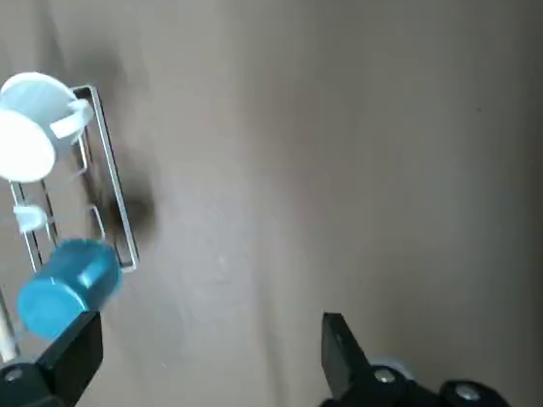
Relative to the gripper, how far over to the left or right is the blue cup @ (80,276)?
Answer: Lining my fingers up with the blue cup @ (80,276) takes a sideways move of 0.127 metres to the left.
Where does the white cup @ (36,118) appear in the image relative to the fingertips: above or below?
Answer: In the image, the white cup @ (36,118) is above the fingertips.
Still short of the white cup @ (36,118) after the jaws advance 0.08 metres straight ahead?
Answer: Yes
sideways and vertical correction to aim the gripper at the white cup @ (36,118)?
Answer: In the wrist camera view, aligning the jaws with the white cup @ (36,118) takes a move of 0.150 metres to the left and 0.094 metres up.
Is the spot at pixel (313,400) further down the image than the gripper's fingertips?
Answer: Yes.
